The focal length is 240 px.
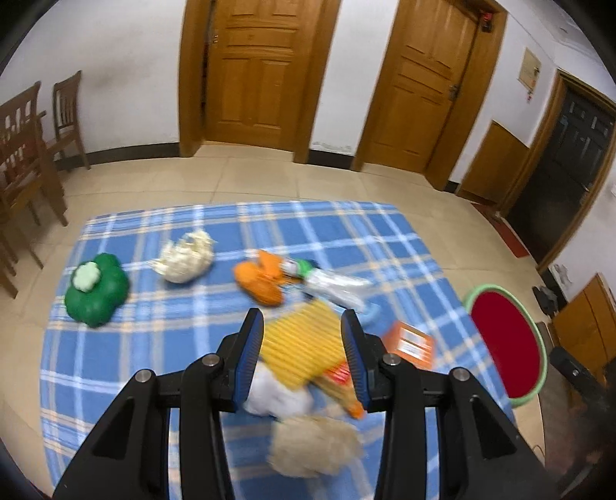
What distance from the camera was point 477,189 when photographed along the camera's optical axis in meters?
1.91

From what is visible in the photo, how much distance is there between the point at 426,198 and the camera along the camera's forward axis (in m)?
1.74

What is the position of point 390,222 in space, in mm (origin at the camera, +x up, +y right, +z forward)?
(55, 148, 388)

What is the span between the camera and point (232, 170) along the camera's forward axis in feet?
4.91

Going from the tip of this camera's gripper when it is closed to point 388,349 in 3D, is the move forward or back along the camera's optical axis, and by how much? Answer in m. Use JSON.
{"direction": "forward", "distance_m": 0.045}

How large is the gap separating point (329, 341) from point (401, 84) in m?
2.03

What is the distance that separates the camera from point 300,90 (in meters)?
1.44

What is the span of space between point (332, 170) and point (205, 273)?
5.358 feet

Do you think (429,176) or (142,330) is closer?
(142,330)

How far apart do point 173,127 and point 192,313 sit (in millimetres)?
1741

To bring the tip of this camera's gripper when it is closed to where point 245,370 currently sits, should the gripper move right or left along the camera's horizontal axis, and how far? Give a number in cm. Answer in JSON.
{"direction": "left", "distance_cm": 2.3}

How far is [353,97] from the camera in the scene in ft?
4.38

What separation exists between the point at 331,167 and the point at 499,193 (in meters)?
1.97

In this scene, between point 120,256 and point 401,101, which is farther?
point 401,101

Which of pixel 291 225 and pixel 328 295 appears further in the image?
pixel 291 225

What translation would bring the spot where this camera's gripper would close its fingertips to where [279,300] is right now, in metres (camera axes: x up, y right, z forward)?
(-0.011, -0.025, 0.102)

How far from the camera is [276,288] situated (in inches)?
9.39

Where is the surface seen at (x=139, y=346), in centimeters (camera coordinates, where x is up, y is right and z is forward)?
(-9.1, -16.4, 17.9)

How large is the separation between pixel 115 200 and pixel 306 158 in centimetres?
139.0

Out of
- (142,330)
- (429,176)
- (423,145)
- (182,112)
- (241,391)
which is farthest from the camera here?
(429,176)

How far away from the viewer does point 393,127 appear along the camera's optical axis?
1.72m

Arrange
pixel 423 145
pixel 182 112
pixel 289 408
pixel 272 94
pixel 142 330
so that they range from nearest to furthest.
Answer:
pixel 289 408
pixel 142 330
pixel 182 112
pixel 272 94
pixel 423 145

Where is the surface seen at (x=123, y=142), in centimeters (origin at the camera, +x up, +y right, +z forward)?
(90.4, -146.8, 133.3)

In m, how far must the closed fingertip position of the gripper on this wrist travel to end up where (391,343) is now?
0.10

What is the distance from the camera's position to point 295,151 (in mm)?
1647

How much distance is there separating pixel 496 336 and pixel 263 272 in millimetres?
532

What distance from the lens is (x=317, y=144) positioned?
1.61 meters
